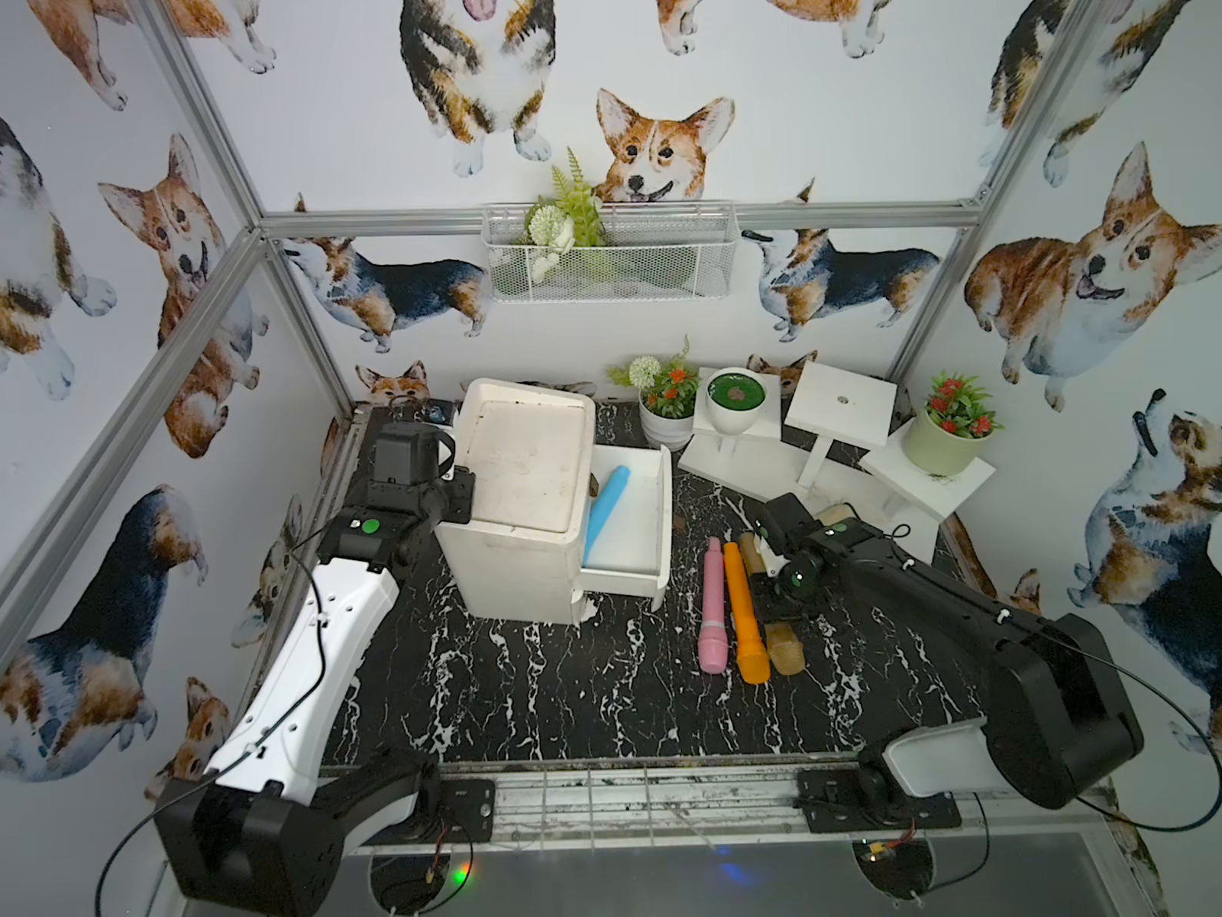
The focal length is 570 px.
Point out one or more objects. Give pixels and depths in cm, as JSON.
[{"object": "green pot red flowers", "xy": [942, 440], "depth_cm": 84.5}, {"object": "white cup green inside", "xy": [735, 397], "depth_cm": 92.5}, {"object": "green fern with white flower", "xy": [552, 233], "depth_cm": 83.5}]
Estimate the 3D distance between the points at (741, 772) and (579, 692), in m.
0.249
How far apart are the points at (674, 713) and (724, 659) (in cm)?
10.8
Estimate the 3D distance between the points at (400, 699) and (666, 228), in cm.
84.6
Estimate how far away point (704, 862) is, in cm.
73.7
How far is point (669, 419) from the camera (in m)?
1.064
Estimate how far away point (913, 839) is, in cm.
73.3
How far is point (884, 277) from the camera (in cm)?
106.1
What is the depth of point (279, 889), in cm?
38.2
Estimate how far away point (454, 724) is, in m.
0.829
